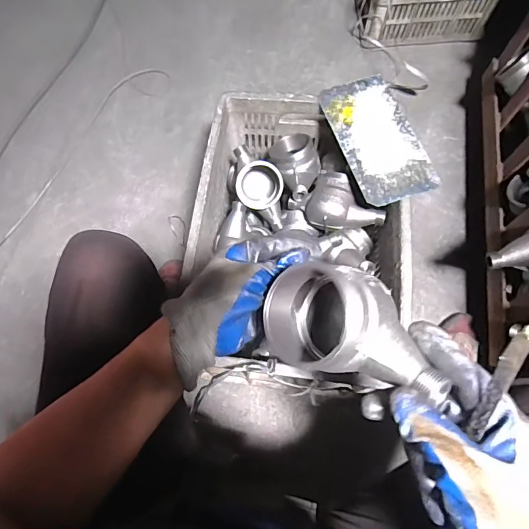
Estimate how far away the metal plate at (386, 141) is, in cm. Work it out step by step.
Edges: (349, 82), (405, 198)
Real size ≈ 21.3 cm
Apparent size = √((405 - 349)² + (198 - 82)²) = 129 px
Focal length ≈ 400 px
Distance from the camera = focal length × real size / apparent size = 400 × 21.3 / 129 = 66.0 cm
